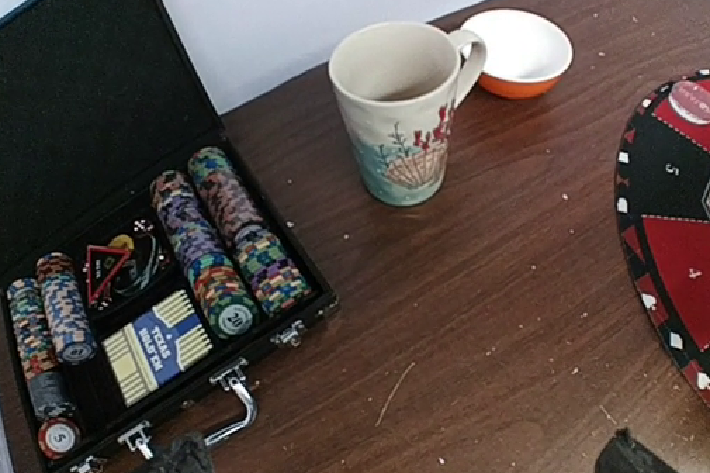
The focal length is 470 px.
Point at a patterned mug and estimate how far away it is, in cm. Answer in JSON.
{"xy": [398, 111], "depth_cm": 30.1}
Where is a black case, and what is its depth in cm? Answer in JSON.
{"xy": [35, 128], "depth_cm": 32.4}
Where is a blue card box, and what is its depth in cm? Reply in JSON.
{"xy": [158, 342], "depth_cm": 33.9}
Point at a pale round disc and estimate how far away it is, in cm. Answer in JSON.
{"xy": [693, 100], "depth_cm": 45.5}
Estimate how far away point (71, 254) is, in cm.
38.1
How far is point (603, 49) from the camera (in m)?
0.52
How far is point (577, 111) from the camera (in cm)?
46.5
